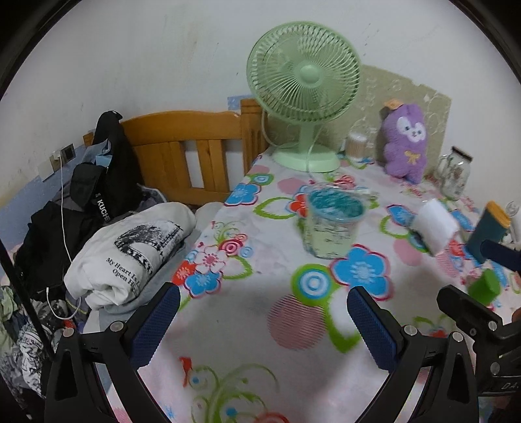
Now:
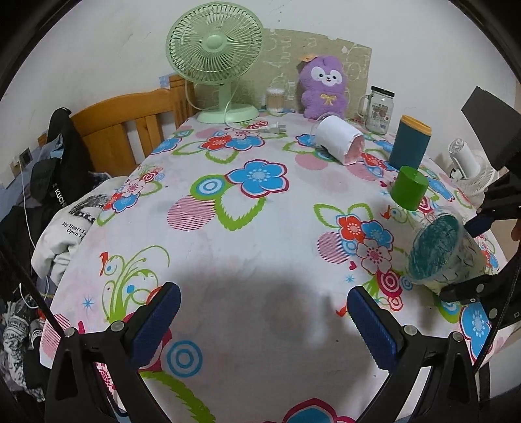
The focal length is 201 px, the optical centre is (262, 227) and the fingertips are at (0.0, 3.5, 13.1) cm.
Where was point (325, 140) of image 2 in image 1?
[425, 231]
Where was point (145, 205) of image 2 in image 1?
[233, 297]
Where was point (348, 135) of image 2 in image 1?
[447, 228]
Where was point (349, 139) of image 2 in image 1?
[448, 235]
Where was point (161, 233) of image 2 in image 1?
[262, 347]
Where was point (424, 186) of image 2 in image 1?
[497, 294]
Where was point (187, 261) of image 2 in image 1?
[301, 391]
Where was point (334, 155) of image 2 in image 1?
[429, 245]
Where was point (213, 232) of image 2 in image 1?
[326, 356]
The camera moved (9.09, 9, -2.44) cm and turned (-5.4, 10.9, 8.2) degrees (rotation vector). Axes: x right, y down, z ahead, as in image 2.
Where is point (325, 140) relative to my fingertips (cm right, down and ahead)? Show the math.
In image 1: (425, 231)
Lens distortion: too large to triangulate
Estimated depth ~ 29.8 cm
Right of the camera ~ 10.3 cm
Down from the camera ~ -14.3 cm
Offset = (right, down, depth) - fingertips = (10.3, -14.3, 29.8) - (0.0, 3.5, 13.1) = (10.3, -17.8, 16.7) cm
Would closing now pinch that exact spot? no
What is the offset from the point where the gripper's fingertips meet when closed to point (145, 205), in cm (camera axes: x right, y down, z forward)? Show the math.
In image 1: (233, 297)
Lens distortion: too large to triangulate
Estimated depth ~ 22.4 cm
Right of the camera ~ -15.0 cm
Down from the camera ~ -2.8 cm
Offset = (right, down, depth) - fingertips = (-15.0, -2.8, 22.4) - (0.0, 3.5, 13.1) = (-15.0, -6.3, 9.3) cm
Would closing now pinch that exact spot? no
